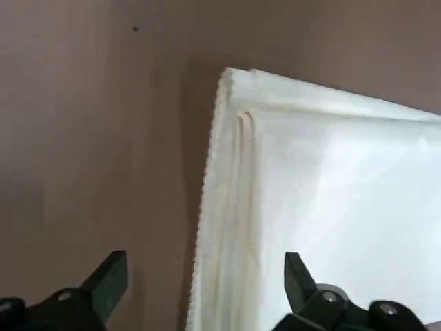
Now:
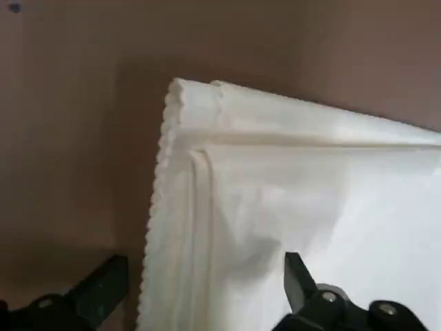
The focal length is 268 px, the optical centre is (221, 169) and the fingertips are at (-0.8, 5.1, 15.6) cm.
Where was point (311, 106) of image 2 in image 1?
[320, 88]
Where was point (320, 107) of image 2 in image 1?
[327, 89]
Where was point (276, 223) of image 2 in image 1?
[300, 171]
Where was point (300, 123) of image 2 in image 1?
[314, 99]
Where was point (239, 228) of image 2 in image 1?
[272, 173]
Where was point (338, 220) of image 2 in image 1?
[347, 174]
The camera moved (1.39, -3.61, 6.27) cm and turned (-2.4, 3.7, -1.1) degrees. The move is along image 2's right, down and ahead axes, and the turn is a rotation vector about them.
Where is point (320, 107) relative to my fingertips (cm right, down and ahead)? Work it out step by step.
Same point in image 1: (327, 89)
Lens distortion: small
Without the rotation = (327, 89) rotated by (2.4, -3.7, 1.1) degrees = (310, 81)
Shift in y = 81 − 107 = -26 px
Pixels from centre = 81 − 169 = -88 px
Depth = (focal length × move down − pixels from centre × move ahead) / shift = (268 × (-3.61) − (-88) × 6.27) / (-26) = (-967.48 − (-551.76)) / (-26) = -415.72 / (-26) = 16.0 cm
Right of the camera = (x − centre x) × depth / focal length = (320 − 221) × 16.0 / 268 = 5.9 cm
Down from the camera = (y − centre y) × depth / focal length = (107 − 169) × 16.0 / 268 = -3.7 cm
From the fingertips = (right, down, depth) − fingertips = (5.9, -3.7, 16.0) − (-0.8, 5.1, 15.6) = (6.7, -8.8, 0.4) cm
Between the fingers? no
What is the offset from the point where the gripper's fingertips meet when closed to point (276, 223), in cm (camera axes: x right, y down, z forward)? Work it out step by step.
Same point in image 1: (300, 171)
Lens distortion: small
Without the rotation = (300, 171) rotated by (2.4, -3.7, 1.1) degrees = (282, 161)
Shift in y = 161 − 223 = -62 px
Pixels from centre = 161 − 169 = -8 px
Depth = (focal length × move down − pixels from centre × move ahead) / shift = (268 × (-3.61) − (-8) × 6.27) / (-62) = (-967.48 − (-50.16)) / (-62) = -917.32 / (-62) = 14.8 cm
Right of the camera = (x − centre x) × depth / focal length = (276 − 221) × 14.8 / 268 = 3.0 cm
Down from the camera = (y − centre y) × depth / focal length = (223 − 169) × 14.8 / 268 = 3.0 cm
From the fingertips = (right, down, depth) − fingertips = (3.0, 3.0, 14.8) − (-0.8, 5.1, 15.6) = (3.8, -2.1, -0.8) cm
Between the fingers? no
